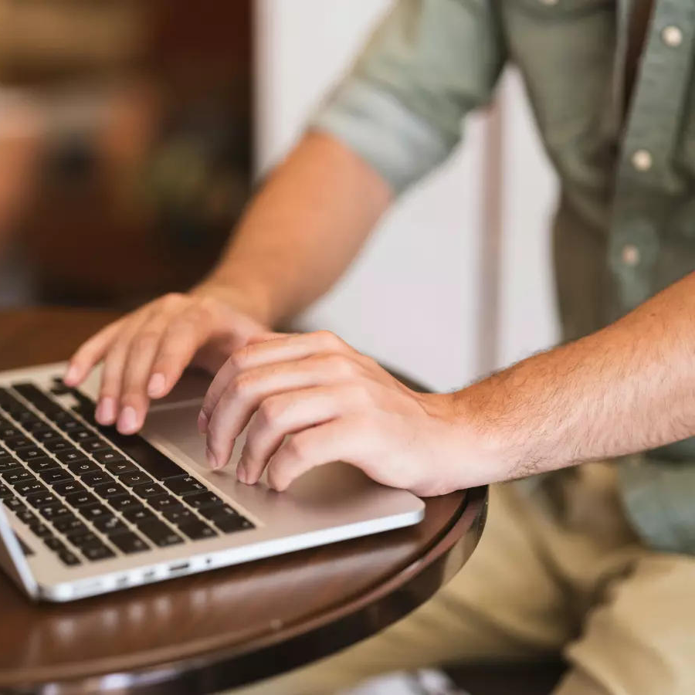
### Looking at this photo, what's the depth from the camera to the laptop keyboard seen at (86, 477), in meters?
1.031

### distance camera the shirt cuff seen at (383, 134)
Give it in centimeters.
150.7

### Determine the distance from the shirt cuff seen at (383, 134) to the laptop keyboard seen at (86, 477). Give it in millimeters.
589

